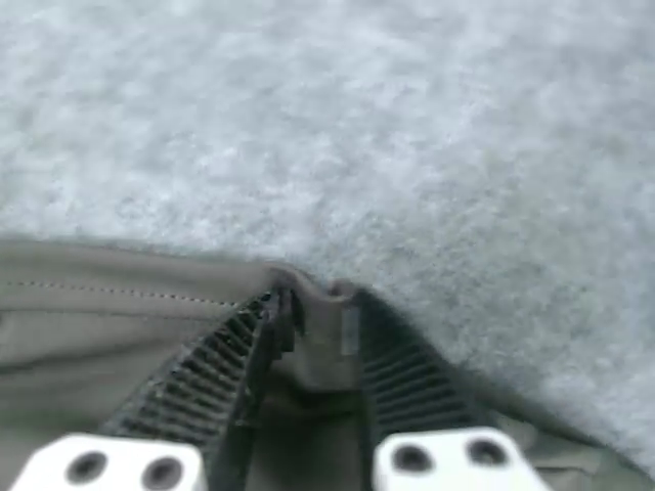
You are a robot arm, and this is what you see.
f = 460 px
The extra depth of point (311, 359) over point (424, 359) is 0.027 metres.
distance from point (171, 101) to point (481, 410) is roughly 0.091 metres
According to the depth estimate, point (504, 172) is 0.106 metres from the camera.
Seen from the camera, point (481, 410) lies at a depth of 0.089 metres.
